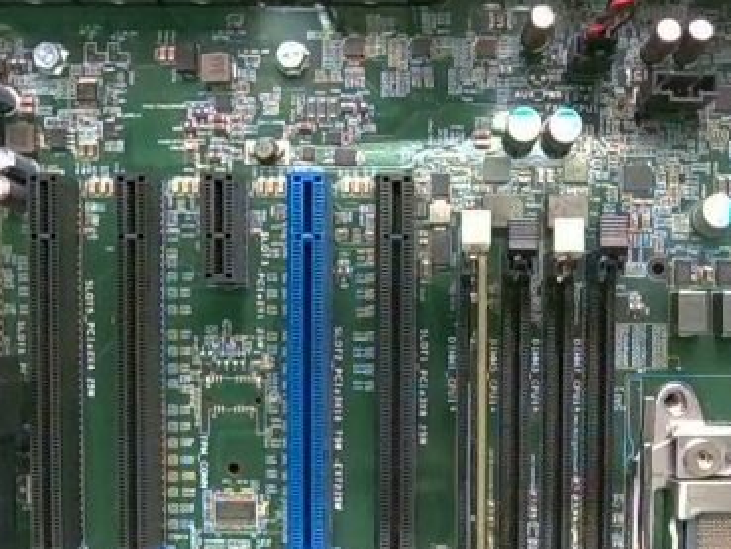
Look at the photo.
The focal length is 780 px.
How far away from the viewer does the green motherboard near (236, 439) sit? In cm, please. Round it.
19 centimeters
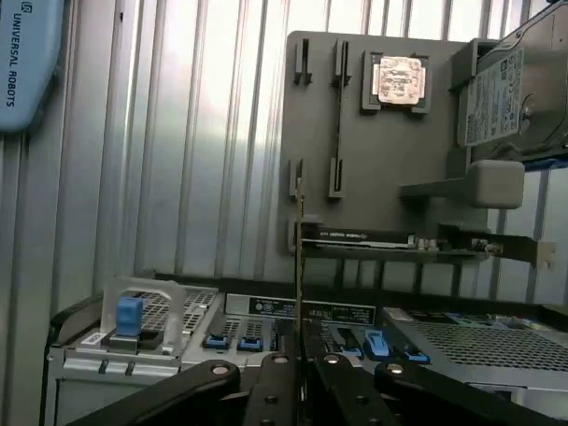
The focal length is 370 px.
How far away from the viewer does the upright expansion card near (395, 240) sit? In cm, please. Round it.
29 centimeters
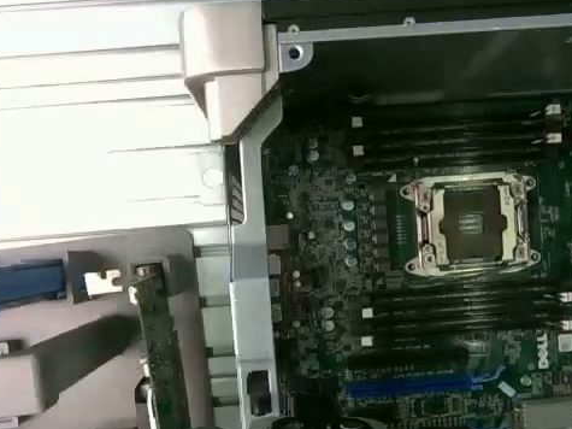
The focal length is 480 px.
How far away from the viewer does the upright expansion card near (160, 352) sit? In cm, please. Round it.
30 centimeters
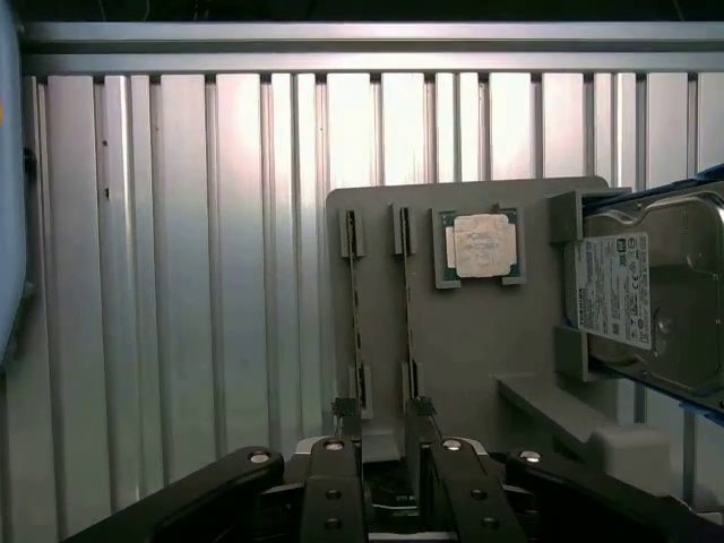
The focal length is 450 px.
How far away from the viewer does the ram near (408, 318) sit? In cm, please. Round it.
31 centimeters
